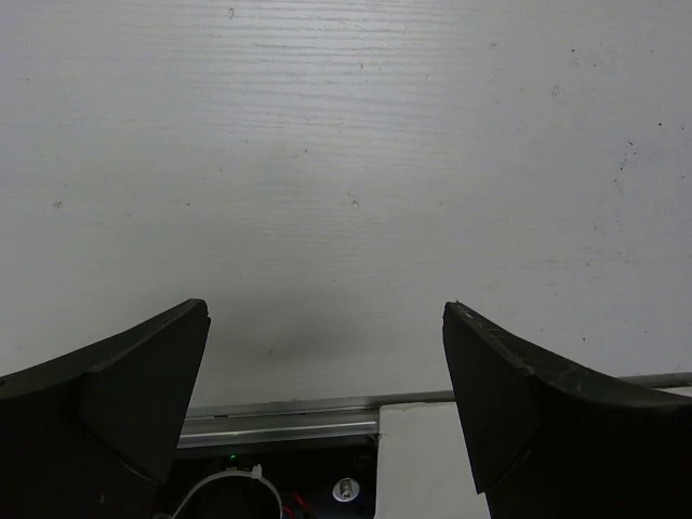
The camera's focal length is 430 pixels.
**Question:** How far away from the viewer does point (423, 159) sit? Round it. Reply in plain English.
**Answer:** Point (423, 159) sits 10 inches from the camera.

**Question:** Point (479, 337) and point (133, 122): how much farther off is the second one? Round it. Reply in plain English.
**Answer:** With point (479, 337) set to zero depth, point (133, 122) sits at 5 inches.

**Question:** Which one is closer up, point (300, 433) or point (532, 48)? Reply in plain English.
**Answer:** Measured from the camera, the closer of point (300, 433) and point (532, 48) is point (532, 48).

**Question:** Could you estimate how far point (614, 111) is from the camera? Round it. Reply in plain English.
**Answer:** The z-distance from the camera to point (614, 111) is 11 inches.

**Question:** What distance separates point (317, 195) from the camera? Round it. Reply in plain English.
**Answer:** Point (317, 195) sits 10 inches from the camera.

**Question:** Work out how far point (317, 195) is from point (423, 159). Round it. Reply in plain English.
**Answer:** Straight-line distance, point (317, 195) to point (423, 159): 3 inches.

